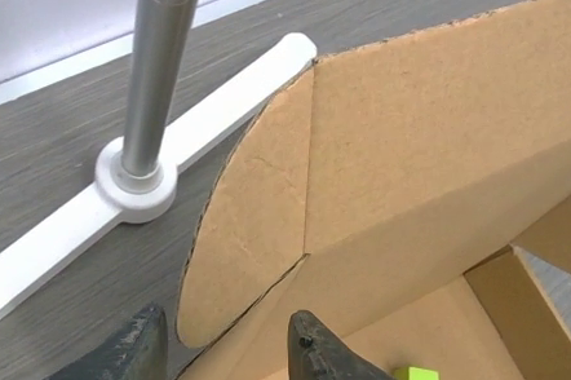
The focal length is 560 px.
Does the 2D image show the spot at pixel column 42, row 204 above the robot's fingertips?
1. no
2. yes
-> 2.
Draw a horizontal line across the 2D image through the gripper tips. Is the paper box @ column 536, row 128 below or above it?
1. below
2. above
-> 2.
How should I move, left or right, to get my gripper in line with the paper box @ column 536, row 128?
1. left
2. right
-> 2.
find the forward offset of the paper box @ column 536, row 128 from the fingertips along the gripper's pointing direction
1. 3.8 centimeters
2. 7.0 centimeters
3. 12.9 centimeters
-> 2.
